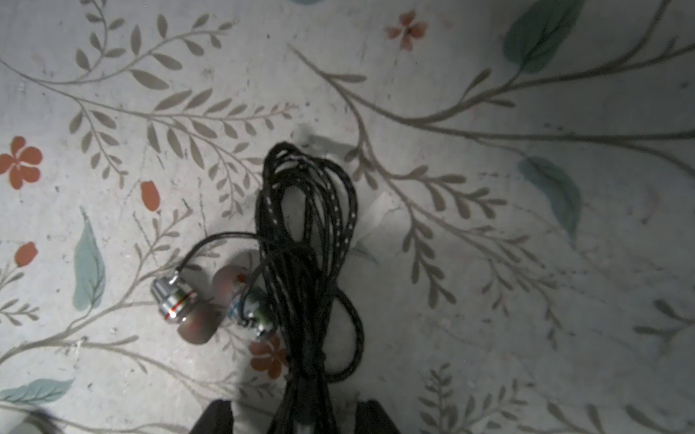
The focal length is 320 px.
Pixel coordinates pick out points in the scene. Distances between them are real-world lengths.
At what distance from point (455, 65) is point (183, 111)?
8.5 centimetres

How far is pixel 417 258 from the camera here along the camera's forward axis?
0.336 feet

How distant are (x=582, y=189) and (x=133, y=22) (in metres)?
0.147

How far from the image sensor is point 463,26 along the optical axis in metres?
0.104

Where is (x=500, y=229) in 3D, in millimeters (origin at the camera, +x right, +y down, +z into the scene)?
(45, 4, 104)

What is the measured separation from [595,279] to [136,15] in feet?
0.529

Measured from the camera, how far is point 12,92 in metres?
0.095

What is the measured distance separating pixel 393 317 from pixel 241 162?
0.066 meters

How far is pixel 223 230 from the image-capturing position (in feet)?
0.324

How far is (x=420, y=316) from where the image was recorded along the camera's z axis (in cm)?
10.2

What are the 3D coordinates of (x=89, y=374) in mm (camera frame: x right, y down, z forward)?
(-89, 51, 95)

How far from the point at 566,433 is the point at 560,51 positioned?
0.345 feet

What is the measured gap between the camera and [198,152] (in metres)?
0.099

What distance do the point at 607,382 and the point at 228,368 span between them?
11.5cm

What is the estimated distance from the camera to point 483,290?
0.340ft

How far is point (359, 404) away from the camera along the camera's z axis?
9.4 centimetres

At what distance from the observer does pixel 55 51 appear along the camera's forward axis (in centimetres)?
9.6

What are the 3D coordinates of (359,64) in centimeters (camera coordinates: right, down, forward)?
(0.3, -4.3, 10.2)
